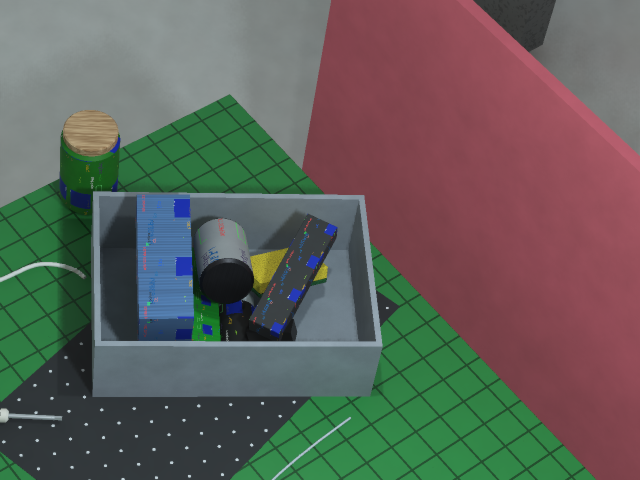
Looking at the picture, what's the actual width of the jar seen at column 88, row 159? I need it in meters.

about 0.08 metres

How long is the box seen at column 164, row 268 at its longest point? I need it in meters.

about 0.20 metres

How far away does the can seen at column 223, row 261 sit from the point where this was shot? I need it in meters.

about 2.56 metres

